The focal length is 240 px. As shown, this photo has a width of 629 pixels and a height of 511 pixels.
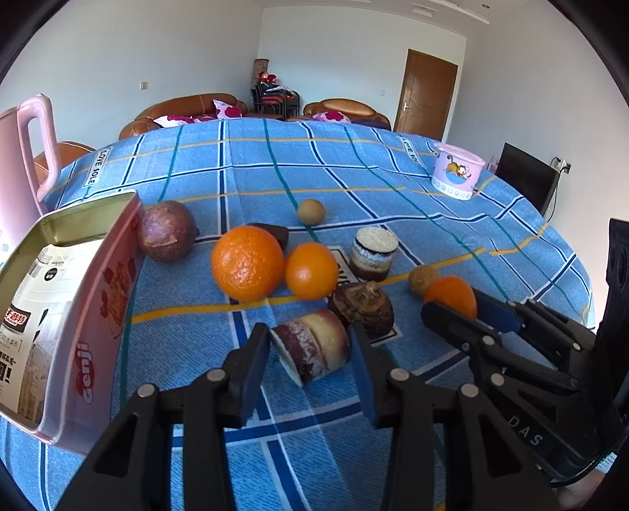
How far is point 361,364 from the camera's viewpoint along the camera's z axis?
8.8 cm

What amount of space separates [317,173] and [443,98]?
439.2cm

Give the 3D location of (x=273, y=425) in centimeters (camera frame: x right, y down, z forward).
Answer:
(-1.6, 7.3, 9.4)

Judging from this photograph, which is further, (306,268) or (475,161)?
(475,161)

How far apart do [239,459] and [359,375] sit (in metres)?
0.067

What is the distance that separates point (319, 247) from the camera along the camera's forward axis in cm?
15.3

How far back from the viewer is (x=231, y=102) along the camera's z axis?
2636 mm

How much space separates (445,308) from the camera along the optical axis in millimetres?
119

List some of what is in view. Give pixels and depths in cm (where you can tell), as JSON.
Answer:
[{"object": "dark mangosteen", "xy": [361, 304], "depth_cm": 13.2}, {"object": "blue checked tablecloth", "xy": [393, 189], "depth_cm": 31.7}, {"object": "dark date", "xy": [275, 232]}, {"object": "round layered cake", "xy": [373, 253], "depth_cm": 16.2}, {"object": "open pink tin", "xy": [98, 298]}, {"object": "purple passion fruit", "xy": [168, 230], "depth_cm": 14.4}]

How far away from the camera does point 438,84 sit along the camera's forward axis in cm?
269.8

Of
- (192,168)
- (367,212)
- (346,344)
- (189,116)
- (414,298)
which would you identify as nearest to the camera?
(346,344)

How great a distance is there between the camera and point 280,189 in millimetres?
278

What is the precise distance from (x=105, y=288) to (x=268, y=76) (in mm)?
4340

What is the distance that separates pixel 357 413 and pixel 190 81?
137.17 inches

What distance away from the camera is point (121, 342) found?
11.2 centimetres

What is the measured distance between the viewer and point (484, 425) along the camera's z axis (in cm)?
4.8

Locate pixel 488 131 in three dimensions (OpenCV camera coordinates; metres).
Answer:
(2.492, -1.891, 2.196)

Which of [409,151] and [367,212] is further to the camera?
[409,151]
